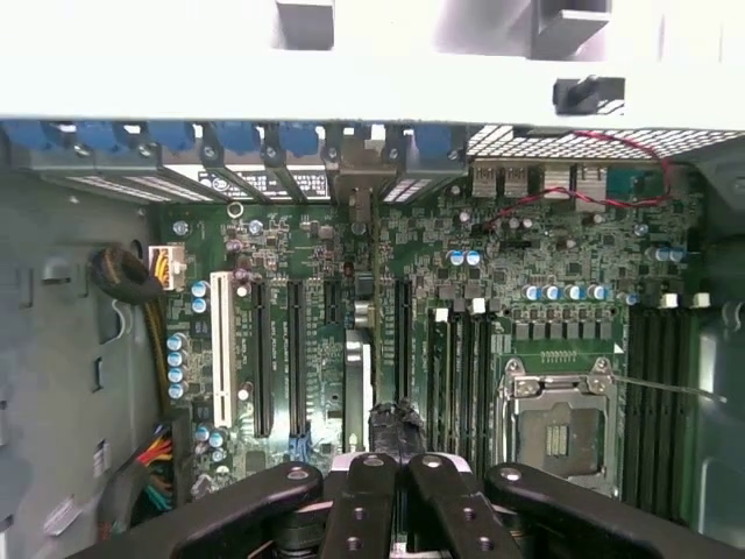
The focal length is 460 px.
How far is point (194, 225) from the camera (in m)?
0.258
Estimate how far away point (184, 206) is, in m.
0.257
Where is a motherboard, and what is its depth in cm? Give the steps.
Location: (480, 311)
Edges: (170, 335), (628, 331)
Size in pixels = √((628 − 170)² + (335 − 331)²) = 458 px
Physical size ≈ 27.2 cm
Depth = focal length × physical size ÷ size in pixels = 460 × 27.2 ÷ 458 = 27.3 cm
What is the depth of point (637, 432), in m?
0.283
